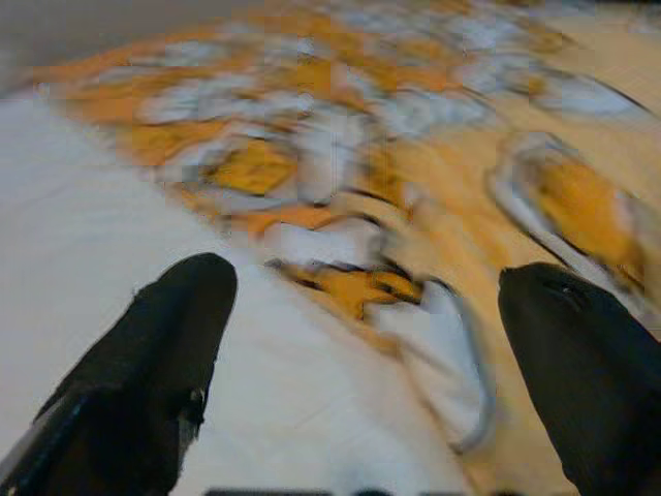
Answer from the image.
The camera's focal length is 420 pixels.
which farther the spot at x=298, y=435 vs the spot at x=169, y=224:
The spot at x=169, y=224.
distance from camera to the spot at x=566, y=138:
482 mm.
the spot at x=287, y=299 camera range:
370 mm.
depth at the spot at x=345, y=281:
375 mm.
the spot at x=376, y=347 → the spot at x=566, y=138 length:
348 mm.
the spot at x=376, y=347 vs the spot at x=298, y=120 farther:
The spot at x=298, y=120.
